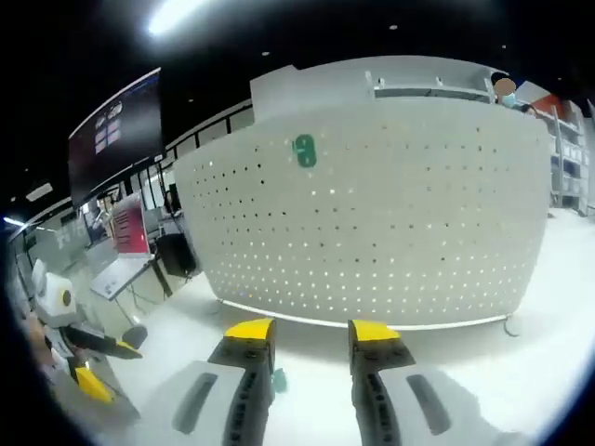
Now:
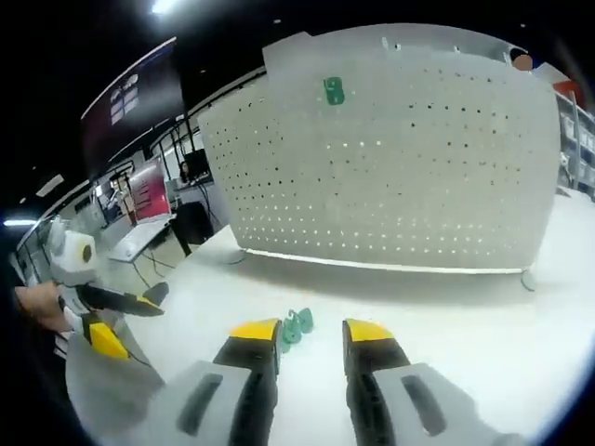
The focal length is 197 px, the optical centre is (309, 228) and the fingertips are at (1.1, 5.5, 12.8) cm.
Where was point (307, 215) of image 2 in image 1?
[286, 266]
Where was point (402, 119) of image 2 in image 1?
[380, 166]
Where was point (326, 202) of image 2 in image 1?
[305, 253]
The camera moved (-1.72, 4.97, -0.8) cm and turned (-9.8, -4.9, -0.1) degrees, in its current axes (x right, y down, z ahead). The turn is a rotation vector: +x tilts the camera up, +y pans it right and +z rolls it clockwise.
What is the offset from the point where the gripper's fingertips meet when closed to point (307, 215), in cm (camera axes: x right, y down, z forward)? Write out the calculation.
In image 1: (286, 266)
Lens distortion: too large to triangulate
Depth by eye ≈ 36.3 cm
Right of the camera = (x - centre x) × depth / focal length = (307 - 309) × 36.3 / 197 = -0.4 cm
Down from the camera = (y - centre y) × depth / focal length = (215 - 228) × 36.3 / 197 = -2.4 cm
From the fingertips = (right, down, depth) - fingertips = (-0.4, -2.4, 36.3) - (1.1, 5.5, 12.8) = (-1.5, -7.9, 23.5) cm
If I closed now, would that point be between the fingertips? no
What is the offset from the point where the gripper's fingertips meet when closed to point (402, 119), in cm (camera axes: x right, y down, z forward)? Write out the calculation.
In image 1: (380, 166)
Lens distortion: too large to triangulate
Depth by eye ≈ 21.4 cm
Right of the camera ≈ 12.5 cm
Down from the camera ≈ -14.7 cm
From the fingertips = (right, down, depth) - fingertips = (12.5, -14.7, 21.4) - (1.1, 5.5, 12.8) = (11.4, -20.2, 8.6) cm
If I closed now, would that point be between the fingertips? no
